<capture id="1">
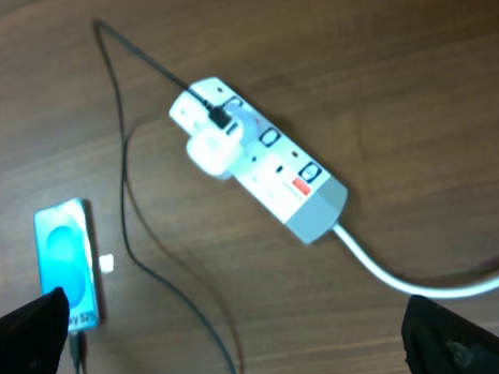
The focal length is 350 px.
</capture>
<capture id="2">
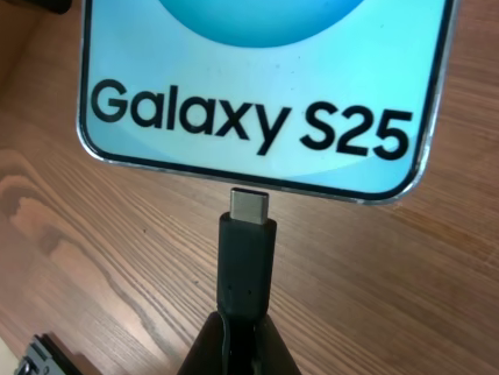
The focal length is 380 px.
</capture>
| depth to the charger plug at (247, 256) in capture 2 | 3.3 inches |
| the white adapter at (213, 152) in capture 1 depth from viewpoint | 12.8 inches |
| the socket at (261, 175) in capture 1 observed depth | 13.6 inches |
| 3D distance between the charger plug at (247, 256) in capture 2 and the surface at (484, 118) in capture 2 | 14.6 inches |
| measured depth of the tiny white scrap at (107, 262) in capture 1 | 15.3 inches |
